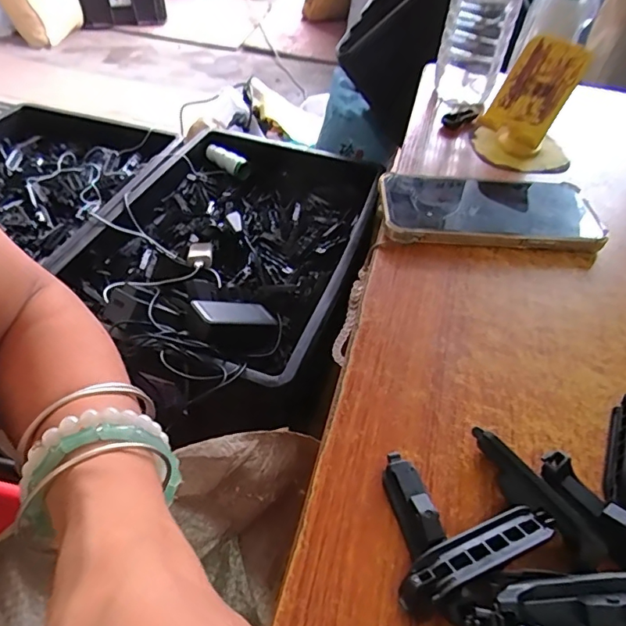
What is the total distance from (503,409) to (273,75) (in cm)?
216.1

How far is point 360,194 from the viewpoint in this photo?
1.004 meters

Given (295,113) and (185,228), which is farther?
(295,113)

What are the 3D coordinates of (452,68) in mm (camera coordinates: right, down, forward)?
(150, -263, 532)

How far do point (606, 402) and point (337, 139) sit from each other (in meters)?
0.944

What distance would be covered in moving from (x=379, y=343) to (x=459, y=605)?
147 mm

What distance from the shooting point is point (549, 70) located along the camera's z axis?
447 mm

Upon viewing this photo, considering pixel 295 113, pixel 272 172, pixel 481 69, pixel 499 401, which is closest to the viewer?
pixel 499 401

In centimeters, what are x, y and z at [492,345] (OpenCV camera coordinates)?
(11.4, 2.0, 31.3)

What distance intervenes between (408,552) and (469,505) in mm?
40

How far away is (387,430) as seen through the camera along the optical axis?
263 mm

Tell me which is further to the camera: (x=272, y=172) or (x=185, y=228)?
(x=272, y=172)

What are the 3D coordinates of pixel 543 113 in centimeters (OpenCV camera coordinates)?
(20.7, -17.9, 44.4)

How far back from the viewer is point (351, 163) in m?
1.014

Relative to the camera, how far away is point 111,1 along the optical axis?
91.03 inches

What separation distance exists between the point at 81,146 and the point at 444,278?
100.3cm

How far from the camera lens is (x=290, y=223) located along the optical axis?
3.091ft

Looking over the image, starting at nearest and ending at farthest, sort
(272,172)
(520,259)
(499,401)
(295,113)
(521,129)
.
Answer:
(499,401) < (520,259) < (521,129) < (272,172) < (295,113)

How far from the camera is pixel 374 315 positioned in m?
0.320

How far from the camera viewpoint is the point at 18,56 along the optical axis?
2.038 metres

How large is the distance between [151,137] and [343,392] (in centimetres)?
94.4

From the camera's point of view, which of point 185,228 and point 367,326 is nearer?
point 367,326

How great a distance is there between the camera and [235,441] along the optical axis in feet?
0.953
